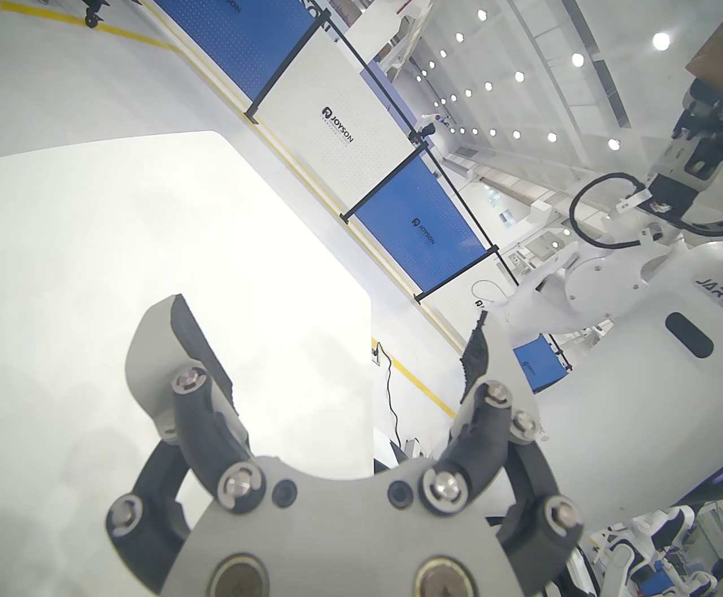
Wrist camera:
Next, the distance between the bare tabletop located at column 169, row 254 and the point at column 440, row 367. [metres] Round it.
2.9 m.
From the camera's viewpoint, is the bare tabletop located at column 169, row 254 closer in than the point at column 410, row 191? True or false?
True.
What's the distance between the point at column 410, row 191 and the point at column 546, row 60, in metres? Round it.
4.1 m.
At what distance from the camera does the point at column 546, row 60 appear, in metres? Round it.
4.1 m.
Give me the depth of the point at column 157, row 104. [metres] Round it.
1.6 m.
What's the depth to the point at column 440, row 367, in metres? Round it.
2.8 m.
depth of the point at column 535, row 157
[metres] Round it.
5.8 m.
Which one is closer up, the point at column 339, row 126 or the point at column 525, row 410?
The point at column 525, row 410.
